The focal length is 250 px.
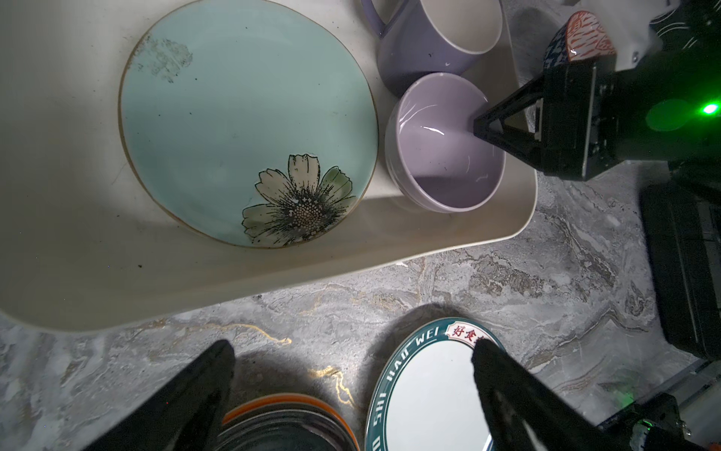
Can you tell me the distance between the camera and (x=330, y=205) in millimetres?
233

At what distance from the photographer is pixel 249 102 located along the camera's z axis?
0.217m

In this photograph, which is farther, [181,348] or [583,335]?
[583,335]

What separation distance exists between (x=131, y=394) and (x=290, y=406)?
111 millimetres

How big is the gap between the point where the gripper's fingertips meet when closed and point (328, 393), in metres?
0.163

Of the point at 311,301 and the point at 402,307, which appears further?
the point at 402,307

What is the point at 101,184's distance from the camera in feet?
0.596

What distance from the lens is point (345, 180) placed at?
0.239 m

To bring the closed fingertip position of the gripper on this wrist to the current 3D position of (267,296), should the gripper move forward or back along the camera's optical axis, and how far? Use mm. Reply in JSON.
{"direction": "forward", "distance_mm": 120}

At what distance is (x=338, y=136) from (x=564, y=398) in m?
0.403

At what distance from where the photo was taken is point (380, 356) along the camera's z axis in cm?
24.2

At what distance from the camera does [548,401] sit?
65 mm

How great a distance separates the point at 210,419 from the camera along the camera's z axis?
8.1cm

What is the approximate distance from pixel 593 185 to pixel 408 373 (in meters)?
0.382

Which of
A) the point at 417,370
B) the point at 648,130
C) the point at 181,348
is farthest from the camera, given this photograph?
the point at 417,370

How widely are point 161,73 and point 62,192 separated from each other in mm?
105

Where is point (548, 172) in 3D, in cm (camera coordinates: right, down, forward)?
(14.4, -2.9, 18.9)

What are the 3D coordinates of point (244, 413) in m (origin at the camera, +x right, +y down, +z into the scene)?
(-0.077, 0.130, 0.175)

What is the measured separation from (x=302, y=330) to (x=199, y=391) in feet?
0.503

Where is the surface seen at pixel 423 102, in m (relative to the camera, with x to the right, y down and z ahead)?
(0.064, -0.099, 0.242)

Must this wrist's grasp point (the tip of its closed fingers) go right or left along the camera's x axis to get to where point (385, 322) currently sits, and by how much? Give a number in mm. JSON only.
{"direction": "right", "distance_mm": 30}

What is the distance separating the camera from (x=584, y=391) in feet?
1.070

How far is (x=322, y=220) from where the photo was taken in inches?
9.02

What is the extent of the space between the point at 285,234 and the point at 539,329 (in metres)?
0.326

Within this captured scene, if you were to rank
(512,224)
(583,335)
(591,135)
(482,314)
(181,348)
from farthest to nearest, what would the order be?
(583,335) > (482,314) > (512,224) > (181,348) > (591,135)

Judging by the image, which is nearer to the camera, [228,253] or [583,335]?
[228,253]

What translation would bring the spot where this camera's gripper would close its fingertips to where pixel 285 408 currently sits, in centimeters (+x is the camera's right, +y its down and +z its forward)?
(-5.0, 8.1, 8.8)
